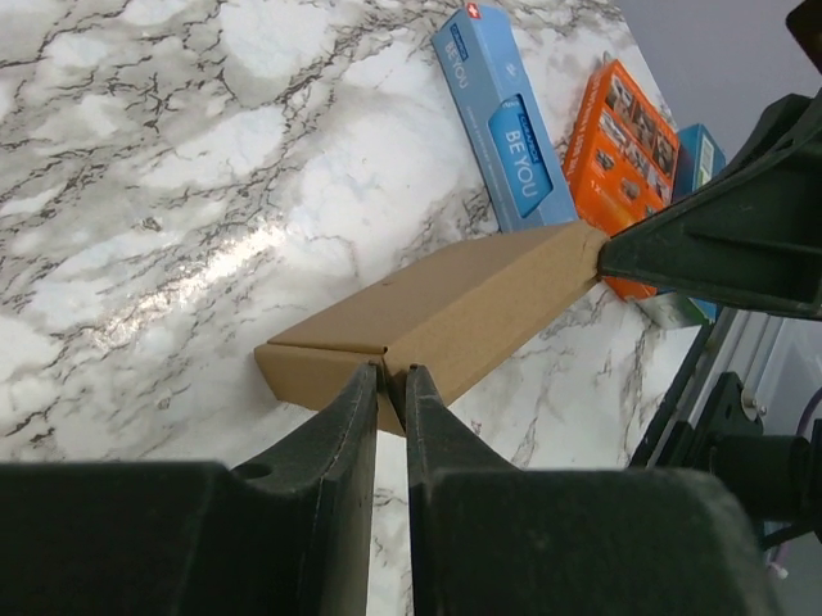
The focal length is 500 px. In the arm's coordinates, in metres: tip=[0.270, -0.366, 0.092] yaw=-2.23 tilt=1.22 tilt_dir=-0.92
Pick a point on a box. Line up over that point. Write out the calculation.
Box: at (475, 45)
Going straight down, the gripper lands at: (392, 377)
Offset right in the image ≈ 0.087 m
Offset up in the image ≈ 0.206 m
Image right, in the arm's axes = (cos(yaw), sin(yaw)) = (cos(-2.23), sin(-2.23)) = (-0.612, -0.790)
Image up, in the arm's axes = (-sin(yaw), cos(yaw)) = (0.790, -0.612)
Move = offset right · image right + offset up · image up = 0.087 · (-0.612, -0.790) + 0.206 · (0.790, -0.612) = (0.109, -0.195) m
New position = tip + move = (0.270, -0.366) + (0.109, -0.195) = (0.379, -0.561) m
Length of the move = √(0.109² + (-0.195)²) = 0.223 m
Already lined up (within 0.02 m)? 0.223 ≥ 0.02, so no
